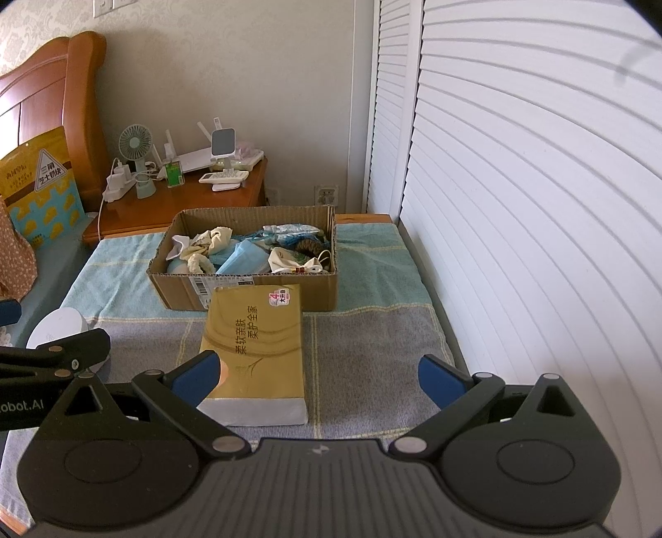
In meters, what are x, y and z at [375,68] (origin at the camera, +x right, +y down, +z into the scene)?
(0.156, -0.613, 0.716)

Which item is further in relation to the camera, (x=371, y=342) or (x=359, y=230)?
(x=359, y=230)

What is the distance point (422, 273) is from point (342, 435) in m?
0.282

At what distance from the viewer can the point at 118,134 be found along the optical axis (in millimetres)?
806

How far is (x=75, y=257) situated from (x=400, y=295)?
79.3cm

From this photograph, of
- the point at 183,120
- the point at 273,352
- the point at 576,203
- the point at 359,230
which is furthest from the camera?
the point at 183,120

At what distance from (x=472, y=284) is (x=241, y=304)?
0.805 feet

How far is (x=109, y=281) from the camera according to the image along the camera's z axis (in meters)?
0.414

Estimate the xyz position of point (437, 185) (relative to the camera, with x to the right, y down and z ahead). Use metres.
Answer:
(0.156, -0.131, 0.378)

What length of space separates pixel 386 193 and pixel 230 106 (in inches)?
22.09

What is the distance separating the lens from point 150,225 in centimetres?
63.5

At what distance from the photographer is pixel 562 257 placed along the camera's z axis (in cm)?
16.9

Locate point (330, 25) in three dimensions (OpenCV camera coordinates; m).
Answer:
(0.028, -0.763, 0.673)

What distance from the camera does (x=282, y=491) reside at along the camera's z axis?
0.142 feet

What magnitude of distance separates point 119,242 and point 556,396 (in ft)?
2.075

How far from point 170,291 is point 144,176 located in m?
0.583

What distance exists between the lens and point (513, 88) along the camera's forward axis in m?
0.186

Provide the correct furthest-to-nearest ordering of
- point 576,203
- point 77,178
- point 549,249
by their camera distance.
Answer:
point 77,178, point 549,249, point 576,203

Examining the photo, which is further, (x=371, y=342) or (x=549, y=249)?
(x=371, y=342)

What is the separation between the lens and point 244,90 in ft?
2.625

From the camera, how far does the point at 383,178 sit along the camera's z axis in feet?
2.609

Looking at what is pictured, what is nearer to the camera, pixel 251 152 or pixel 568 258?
pixel 568 258

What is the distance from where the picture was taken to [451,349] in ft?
1.127
